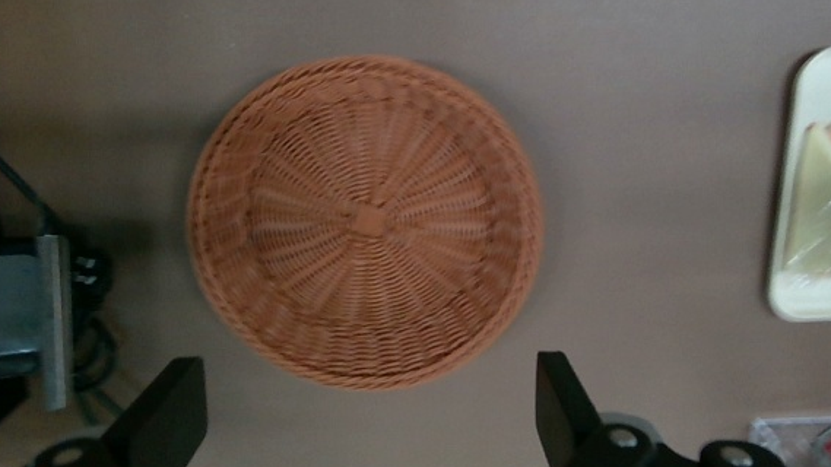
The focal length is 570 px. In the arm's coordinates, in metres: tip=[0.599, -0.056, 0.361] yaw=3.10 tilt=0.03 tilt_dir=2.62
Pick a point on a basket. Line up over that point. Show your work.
Basket: pixel (365, 224)
Spot straight below the gripper: (421, 157)
Error right in the picture ~ -0.052 m
Error up in the picture ~ -0.060 m
Picture right, in the arm's axes = (cos(yaw), sin(yaw)) = (cos(3.10), sin(3.10)) = (-0.999, 0.042)
Picture up, in the arm's axes = (-sin(yaw), cos(yaw)) = (-0.042, -0.999)
Move = error right * picture right + error up * picture up = -0.052 * (-0.999, 0.042) + (-0.060) * (-0.042, -0.999) = (0.054, 0.058) m
Goal = tip + move = (0.599, -0.056) + (0.054, 0.058) = (0.653, 0.002) m
Distance to move = sqrt(0.054**2 + 0.058**2) = 0.079 m
Lined up before moving (within 0.02 m)? 0.079 >= 0.02, so no
